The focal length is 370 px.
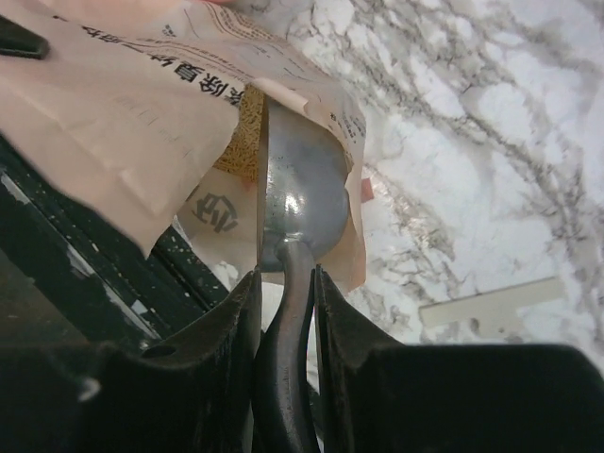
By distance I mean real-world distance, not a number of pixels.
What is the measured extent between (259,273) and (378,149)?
0.868 ft

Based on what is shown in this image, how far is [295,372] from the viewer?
0.331ft

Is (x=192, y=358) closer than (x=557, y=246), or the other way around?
(x=192, y=358)

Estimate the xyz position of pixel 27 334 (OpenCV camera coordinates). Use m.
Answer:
(-0.304, 0.117, 0.402)

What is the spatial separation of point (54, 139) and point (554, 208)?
0.425m

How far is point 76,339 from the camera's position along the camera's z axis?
403mm

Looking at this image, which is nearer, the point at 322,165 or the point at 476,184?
the point at 322,165

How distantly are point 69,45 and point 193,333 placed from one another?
145 mm

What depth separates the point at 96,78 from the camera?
144 mm

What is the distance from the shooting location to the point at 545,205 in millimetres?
376

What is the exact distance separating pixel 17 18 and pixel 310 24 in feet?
0.843

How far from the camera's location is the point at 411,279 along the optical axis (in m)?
0.391

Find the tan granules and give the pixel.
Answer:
(247, 142)

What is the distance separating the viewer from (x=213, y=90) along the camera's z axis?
167mm

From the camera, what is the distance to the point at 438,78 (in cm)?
35.6

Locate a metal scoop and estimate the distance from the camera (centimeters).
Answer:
[302,202], 15.1 centimeters

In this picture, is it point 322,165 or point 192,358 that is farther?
point 322,165

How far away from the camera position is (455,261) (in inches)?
15.26

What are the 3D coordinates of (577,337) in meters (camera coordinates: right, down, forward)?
(0.299, 0.119, 0.401)
